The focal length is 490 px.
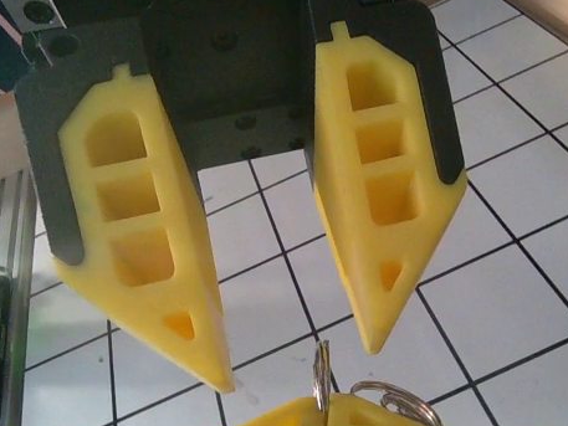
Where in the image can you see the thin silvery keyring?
[318, 369]

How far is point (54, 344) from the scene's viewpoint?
531 millimetres

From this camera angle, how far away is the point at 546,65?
0.56m

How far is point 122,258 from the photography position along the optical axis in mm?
100

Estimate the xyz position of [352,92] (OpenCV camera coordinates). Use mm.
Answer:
(15, -26, 108)

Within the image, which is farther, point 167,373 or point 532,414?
point 167,373

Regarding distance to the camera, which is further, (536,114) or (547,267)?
(536,114)

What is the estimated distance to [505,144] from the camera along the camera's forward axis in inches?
19.88

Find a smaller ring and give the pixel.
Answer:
(402, 399)

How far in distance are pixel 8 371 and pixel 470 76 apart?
24.29 inches

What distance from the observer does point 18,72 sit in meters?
0.68

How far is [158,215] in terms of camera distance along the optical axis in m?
0.10

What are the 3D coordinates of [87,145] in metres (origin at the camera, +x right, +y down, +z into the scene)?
(-0.038, -0.013, 0.100)

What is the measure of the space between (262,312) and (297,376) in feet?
0.26

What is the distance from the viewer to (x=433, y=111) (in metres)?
0.10

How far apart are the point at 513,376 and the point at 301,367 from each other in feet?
0.57

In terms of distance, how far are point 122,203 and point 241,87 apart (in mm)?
52

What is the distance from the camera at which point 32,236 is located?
0.66 meters

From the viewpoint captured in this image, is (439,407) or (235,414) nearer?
(439,407)
